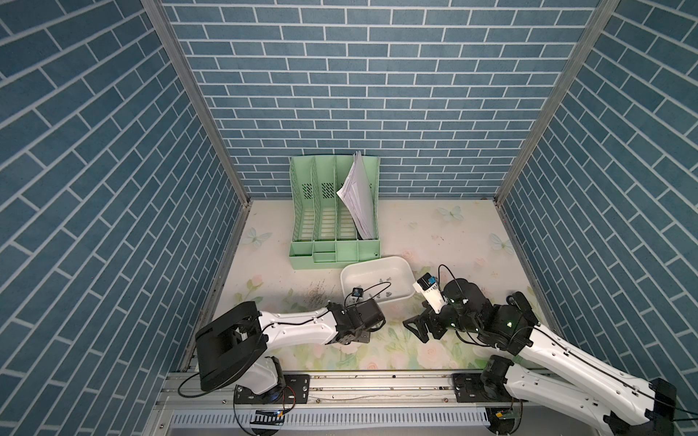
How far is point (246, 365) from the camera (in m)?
0.433
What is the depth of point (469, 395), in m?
0.739
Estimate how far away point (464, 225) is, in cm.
115.3
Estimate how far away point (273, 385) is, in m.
0.621
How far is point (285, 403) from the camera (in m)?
0.725
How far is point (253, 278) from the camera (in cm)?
97.8
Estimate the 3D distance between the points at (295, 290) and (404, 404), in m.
0.485
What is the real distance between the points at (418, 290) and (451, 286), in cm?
10.3
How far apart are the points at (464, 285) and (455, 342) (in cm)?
36.9
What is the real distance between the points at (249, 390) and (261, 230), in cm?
57.4
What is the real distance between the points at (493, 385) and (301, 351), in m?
0.533
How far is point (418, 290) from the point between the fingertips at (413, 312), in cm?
10.4
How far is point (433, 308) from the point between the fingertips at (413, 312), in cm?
10.6
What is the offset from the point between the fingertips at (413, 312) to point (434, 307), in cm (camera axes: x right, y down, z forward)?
3.4, -4.2, -9.2
